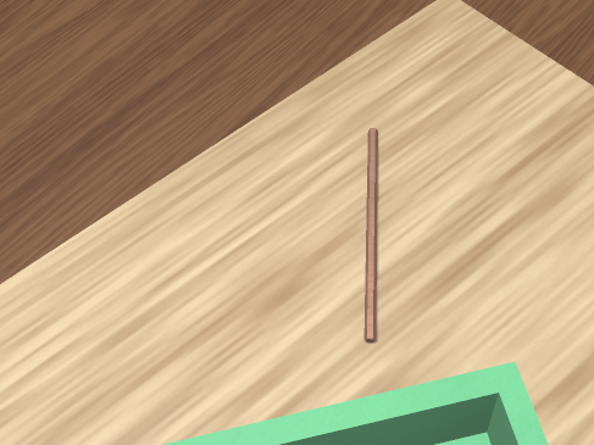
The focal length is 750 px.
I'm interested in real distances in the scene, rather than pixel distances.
Length of the straight line joining pixel (x=244, y=12) and pixel (x=237, y=279)?
Answer:
They're about 4.6 inches apart.
Please tell me the depth of pixel (x=162, y=27) as seen from the camera.
Answer:
Roughly 11.3 inches.
Along the viewing direction, how far away is pixel (x=427, y=138)?
Answer:
Somewhere near 9.5 inches.
Pick the nearer of pixel (x=244, y=12) and pixel (x=151, y=389).
Answer:
Pixel (x=151, y=389) is closer.
Pixel (x=31, y=389) — depth?
Answer:
The camera is 8.2 inches from pixel (x=31, y=389).
